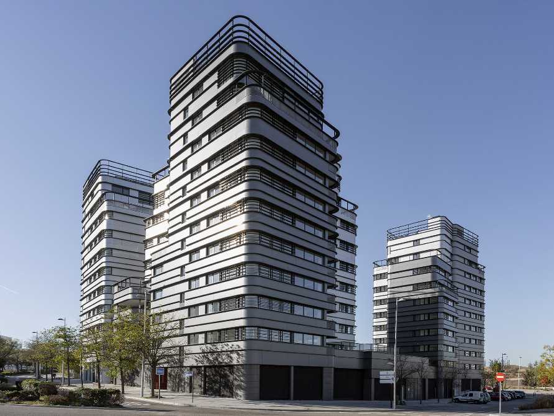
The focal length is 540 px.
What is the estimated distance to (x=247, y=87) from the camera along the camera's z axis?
56.1 metres

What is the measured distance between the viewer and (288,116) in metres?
59.2

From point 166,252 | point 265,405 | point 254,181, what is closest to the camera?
point 265,405

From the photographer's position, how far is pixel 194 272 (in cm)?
5995

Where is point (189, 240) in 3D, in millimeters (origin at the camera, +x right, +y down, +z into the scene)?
(-9971, 3699, 61826)

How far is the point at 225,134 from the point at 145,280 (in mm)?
27335

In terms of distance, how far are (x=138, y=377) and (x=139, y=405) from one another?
3519cm

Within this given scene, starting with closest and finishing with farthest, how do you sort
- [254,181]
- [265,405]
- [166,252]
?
1. [265,405]
2. [254,181]
3. [166,252]

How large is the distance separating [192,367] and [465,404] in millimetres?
36173

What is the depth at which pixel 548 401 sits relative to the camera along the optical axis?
54.1m

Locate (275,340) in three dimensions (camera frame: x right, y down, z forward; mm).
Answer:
(-125, 13200, 53753)

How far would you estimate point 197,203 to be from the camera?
62038 mm

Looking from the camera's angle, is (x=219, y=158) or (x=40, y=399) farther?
(x=219, y=158)

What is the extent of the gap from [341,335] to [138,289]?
98.7ft

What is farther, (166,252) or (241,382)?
(166,252)

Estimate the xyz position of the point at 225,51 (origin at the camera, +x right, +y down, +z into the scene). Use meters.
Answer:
(-5.68, -17.19, 59.42)

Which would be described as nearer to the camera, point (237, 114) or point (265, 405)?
point (265, 405)

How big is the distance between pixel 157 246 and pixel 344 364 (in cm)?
2805

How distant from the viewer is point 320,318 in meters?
60.5

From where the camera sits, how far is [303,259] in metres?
58.8

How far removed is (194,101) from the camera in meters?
64.6

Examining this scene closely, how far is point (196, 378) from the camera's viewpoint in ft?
191

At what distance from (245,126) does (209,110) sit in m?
8.49
